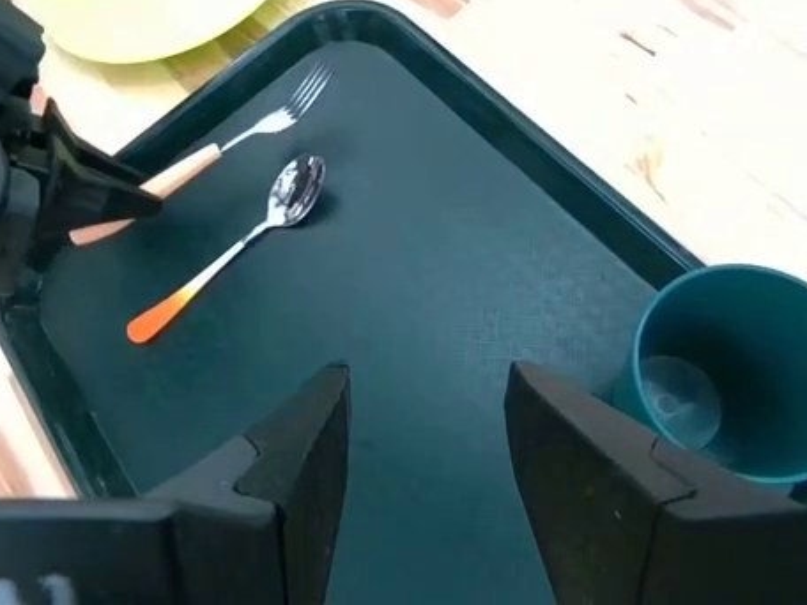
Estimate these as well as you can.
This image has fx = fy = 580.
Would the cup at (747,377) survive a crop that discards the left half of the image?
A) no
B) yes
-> B
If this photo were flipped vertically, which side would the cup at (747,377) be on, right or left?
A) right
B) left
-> A
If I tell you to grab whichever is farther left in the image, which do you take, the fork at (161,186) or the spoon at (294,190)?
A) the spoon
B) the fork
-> B
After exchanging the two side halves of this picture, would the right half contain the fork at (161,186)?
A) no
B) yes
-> B
